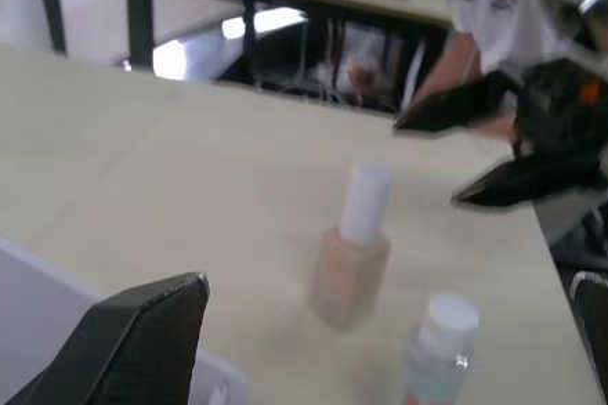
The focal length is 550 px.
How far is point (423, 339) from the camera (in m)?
0.253
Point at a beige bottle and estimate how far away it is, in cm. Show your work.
Position in the image: (355, 250)
Opposite edges: (324, 237), (388, 253)
Apparent size = √((388 - 324)² + (253 - 237)²) = 66 px
Actual size ≈ 4.3 cm
Distance from the camera = focal length · actual size / apparent size = 550 · 4.3 / 66 = 35.8 cm
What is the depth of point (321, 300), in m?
0.383
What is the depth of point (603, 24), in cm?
26.6
